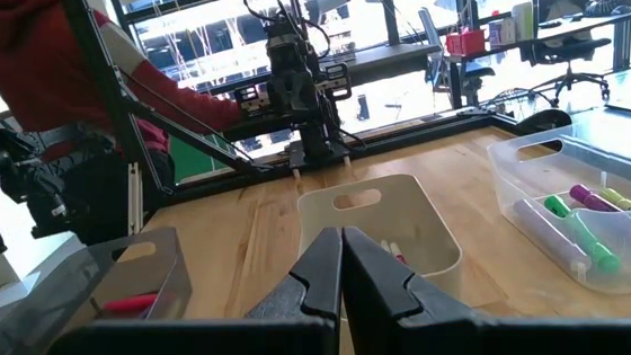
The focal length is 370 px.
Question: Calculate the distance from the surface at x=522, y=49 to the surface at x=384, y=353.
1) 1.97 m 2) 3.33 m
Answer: 2

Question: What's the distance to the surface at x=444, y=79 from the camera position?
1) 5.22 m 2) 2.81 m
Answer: 2

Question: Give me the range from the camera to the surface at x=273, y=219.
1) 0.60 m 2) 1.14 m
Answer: 1

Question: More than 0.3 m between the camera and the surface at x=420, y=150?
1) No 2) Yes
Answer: 2

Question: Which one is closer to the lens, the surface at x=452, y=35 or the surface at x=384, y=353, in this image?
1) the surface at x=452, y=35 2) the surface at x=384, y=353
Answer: 2

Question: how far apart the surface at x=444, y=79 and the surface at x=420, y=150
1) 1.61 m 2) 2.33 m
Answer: 2

